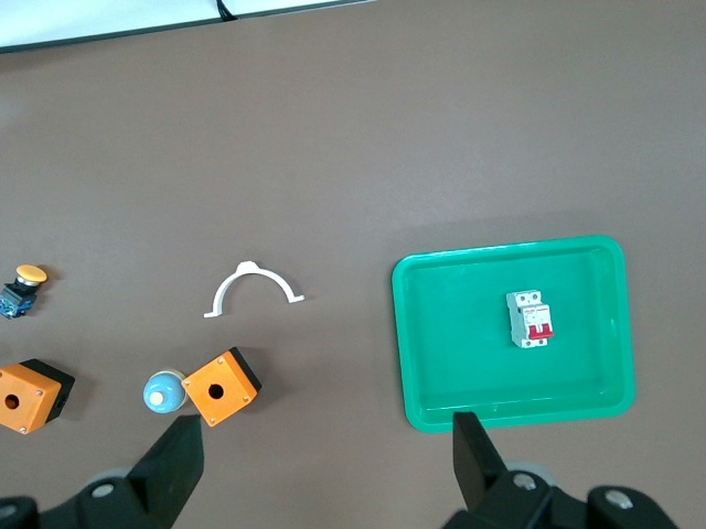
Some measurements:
Input: At what distance from the camera does pixel (626, 168) appear?
Output: 627 mm.
Input: Quick check: how far is pixel (324, 220) from pixel (534, 182)?
Output: 318 mm.
Input: i need the depth for pixel (324, 220)
Output: 648 mm.
Input: Determine whether pixel (96, 378) is located at a distance greater than 2000 mm from the camera. True or false?
Output: False.
Input: Measure pixel (610, 180) to pixel (626, 168), straight line.
Output: 29 mm.
